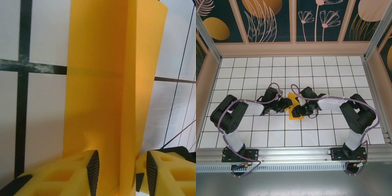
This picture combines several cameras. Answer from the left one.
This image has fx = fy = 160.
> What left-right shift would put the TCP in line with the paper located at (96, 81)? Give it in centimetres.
left: 1.6 cm
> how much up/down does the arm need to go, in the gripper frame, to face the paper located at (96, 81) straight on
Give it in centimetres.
up: 3.9 cm
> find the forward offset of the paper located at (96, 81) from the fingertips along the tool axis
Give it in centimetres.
2.2 cm
